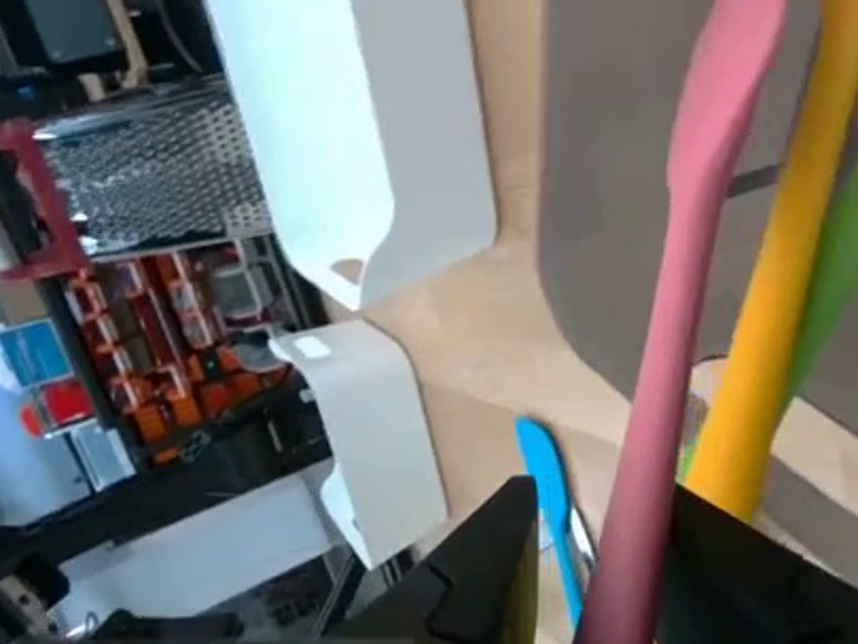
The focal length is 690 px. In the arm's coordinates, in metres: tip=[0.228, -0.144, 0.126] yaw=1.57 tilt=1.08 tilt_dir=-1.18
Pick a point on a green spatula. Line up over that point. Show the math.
Green spatula: pixel (856, 221)
Going straight down, the gripper lands at: (745, 426)
Offset right in the picture ≈ -0.009 m (measured parallel to the ground, though from here the point appears right of the landing spot)
Offset up in the picture ≈ 0.030 m
Picture right, in the arm's axes = (cos(yaw), sin(yaw)) = (cos(1.57), sin(1.57)) = (0.001, 1.000)
Picture up, in the arm's axes = (-sin(yaw), cos(yaw)) = (-1.000, 0.001)
Move = offset right * picture right + offset up * picture up = -0.009 * (0.001, 1.000) + 0.030 * (-1.000, 0.001) = (-0.030, -0.009) m
Goal = tip + move = (0.228, -0.144) + (-0.030, -0.009) = (0.198, -0.153) m
Length of the move = sqrt((-0.030)^2 + (-0.009)^2) = 0.031 m
Already lined up (within 0.02 m)? 0.031 >= 0.02, so no
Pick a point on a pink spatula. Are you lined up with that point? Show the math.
Pink spatula: pixel (626, 606)
Going straight down, the gripper lands at: (745, 426)
Offset right in the picture ≈ 0.026 m (measured parallel to the ground, though from here the point appears left of the landing spot)
Offset up in the picture ≈ 0.016 m (measured parallel to the ground, though from here the point appears below the landing spot)
Picture right, in the arm's axes = (cos(yaw), sin(yaw)) = (cos(1.57), sin(1.57)) = (0.001, 1.000)
Picture up, in the arm's axes = (-sin(yaw), cos(yaw)) = (-1.000, 0.001)
Move = offset right * picture right + offset up * picture up = 0.026 * (0.001, 1.000) + 0.016 * (-1.000, 0.001) = (-0.016, 0.026) m
Goal = tip + move = (0.228, -0.144) + (-0.016, 0.026) = (0.212, -0.118) m
Length of the move = sqrt((-0.016)^2 + 0.026^2) = 0.031 m
Lined up (within 0.02 m)? 0.031 >= 0.02, so no
